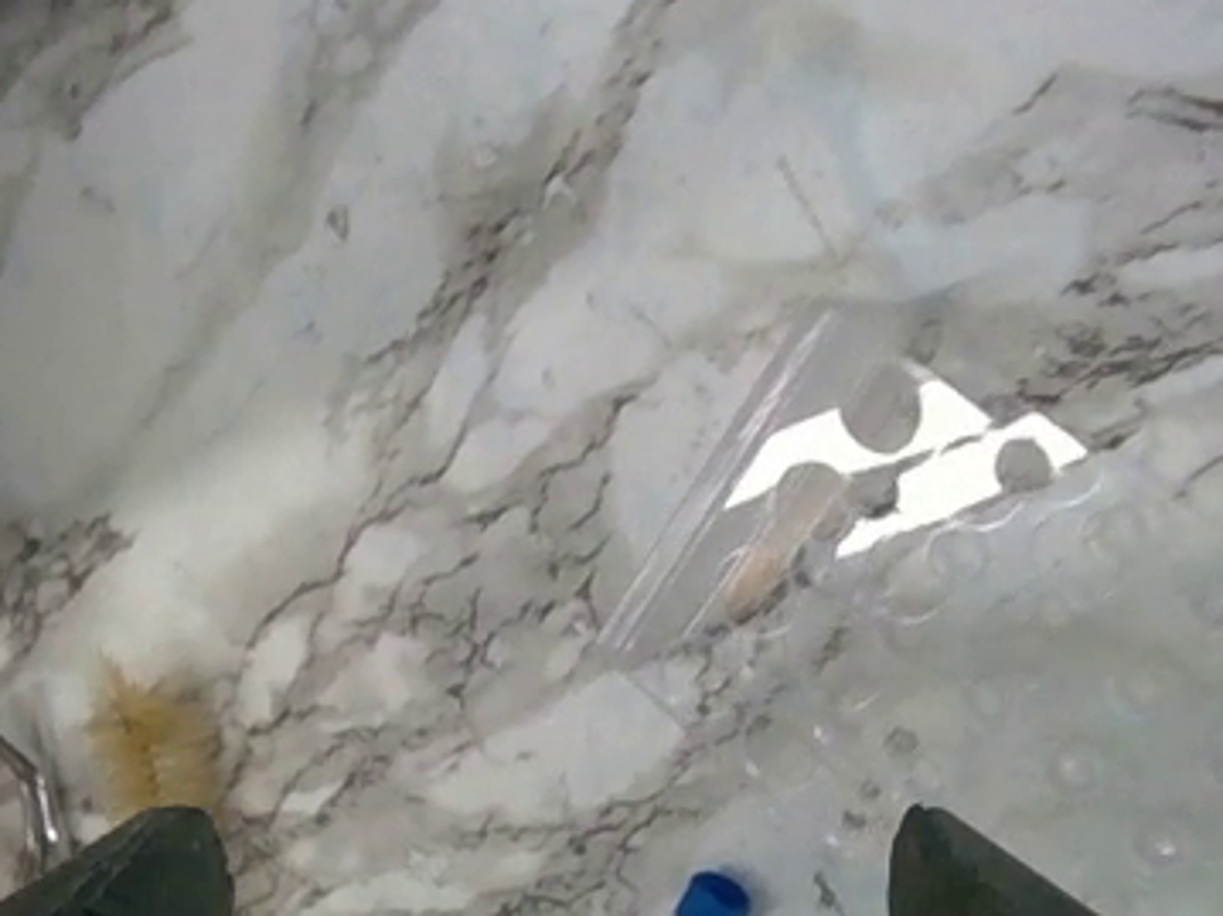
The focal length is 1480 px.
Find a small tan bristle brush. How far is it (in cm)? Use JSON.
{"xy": [158, 754], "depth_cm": 35.7}
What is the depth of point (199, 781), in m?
0.368
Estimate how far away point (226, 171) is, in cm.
34.0
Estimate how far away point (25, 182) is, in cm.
37.4
